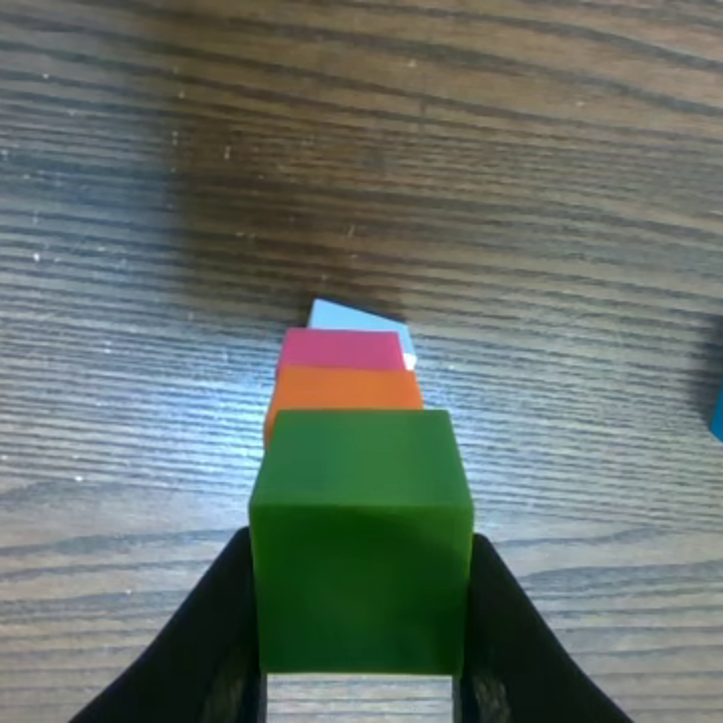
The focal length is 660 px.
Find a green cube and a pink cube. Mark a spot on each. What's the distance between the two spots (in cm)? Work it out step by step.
Green cube: pixel (362, 499), depth ≈ 7.5 cm
Pink cube: pixel (318, 348), depth ≈ 13.2 cm
Gap across the image ≈ 2.1 cm
Depth gap = 13.2 − 7.5 = 5.7 cm
Distance = √(gap across the image² + depth gap²) = √(2.1² + 5.7²) = 6.1 cm
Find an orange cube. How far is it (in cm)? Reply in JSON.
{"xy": [312, 388], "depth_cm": 11.4}
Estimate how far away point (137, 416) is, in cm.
18.6
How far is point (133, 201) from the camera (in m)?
0.166
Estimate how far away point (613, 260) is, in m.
0.172
